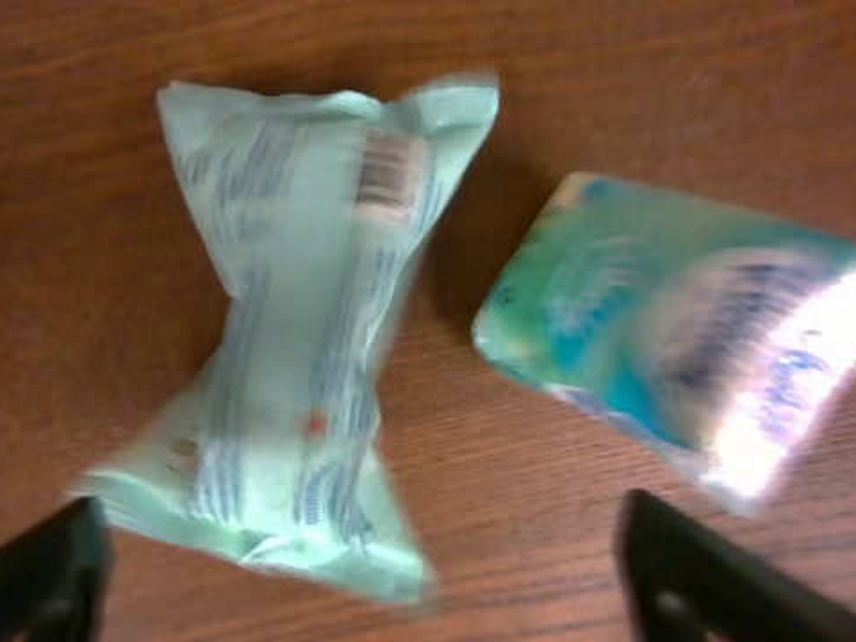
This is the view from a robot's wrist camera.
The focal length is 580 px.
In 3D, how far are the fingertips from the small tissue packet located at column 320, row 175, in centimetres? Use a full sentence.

The small tissue packet located at column 320, row 175 is located 7.6 cm from the end effector's fingertips.

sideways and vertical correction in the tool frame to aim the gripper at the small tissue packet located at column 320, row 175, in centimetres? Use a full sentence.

Aligning the claw with the small tissue packet located at column 320, row 175 in the gripper's own frame takes 1.0 cm left and 4.5 cm up.

